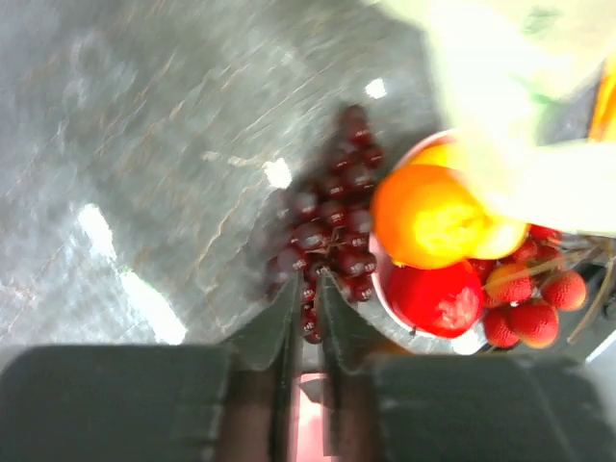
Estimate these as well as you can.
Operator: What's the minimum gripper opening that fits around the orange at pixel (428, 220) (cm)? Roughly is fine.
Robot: 7 centimeters
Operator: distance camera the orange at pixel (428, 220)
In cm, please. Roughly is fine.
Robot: 25 centimeters
